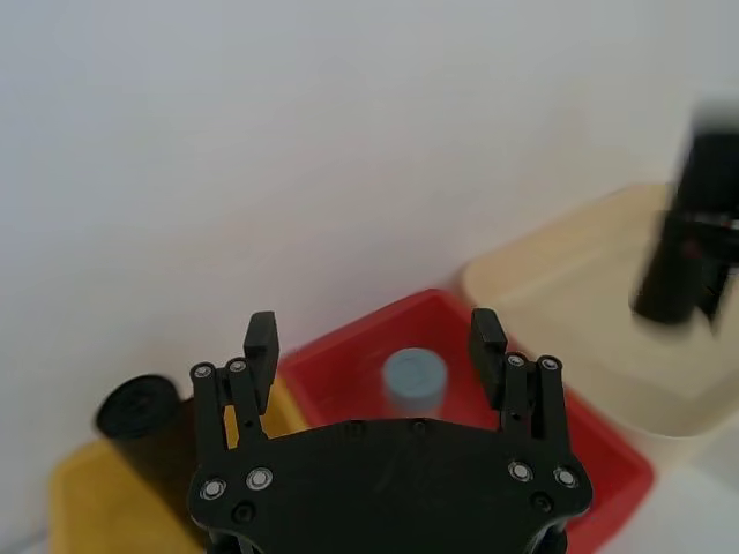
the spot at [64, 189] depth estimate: 253 mm
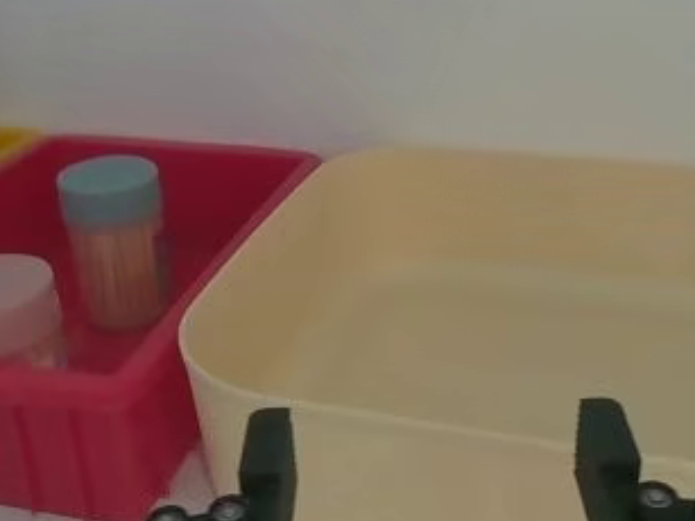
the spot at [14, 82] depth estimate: 571 mm
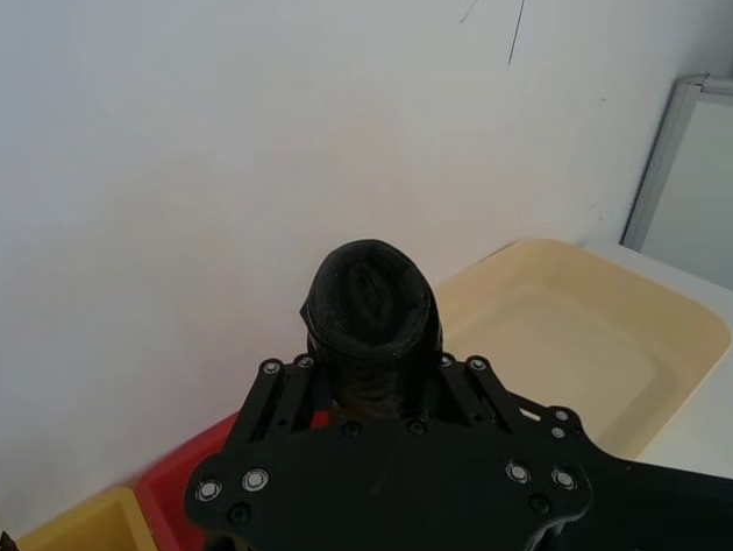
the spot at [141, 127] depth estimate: 263 mm
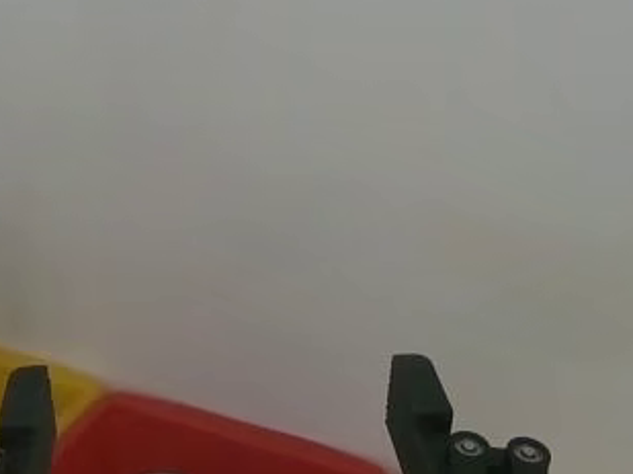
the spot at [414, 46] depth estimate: 337 mm
